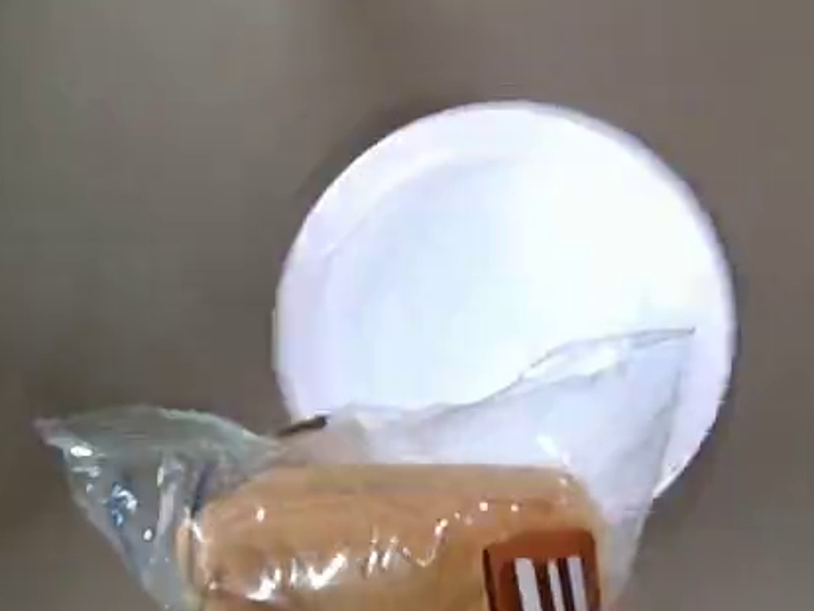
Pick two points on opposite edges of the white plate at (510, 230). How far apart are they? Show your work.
Real span ≈ 18.3 cm
Edge pixels: (297, 237), (733, 321)
Span in pixels = √((733 − 297)² + (321 − 237)²) = 444 px
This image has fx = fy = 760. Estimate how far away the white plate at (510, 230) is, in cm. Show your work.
Depth = focal length × real span / span in pixels = 760 × 18.3 / 444 = 31.3 cm
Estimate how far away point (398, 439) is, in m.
0.209
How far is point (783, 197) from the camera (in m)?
0.331
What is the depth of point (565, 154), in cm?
32.3
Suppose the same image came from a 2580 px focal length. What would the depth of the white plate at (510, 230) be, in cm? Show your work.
Depth = focal length × real span / span in pixels = 2580 × 18.3 / 444 = 106.3 cm
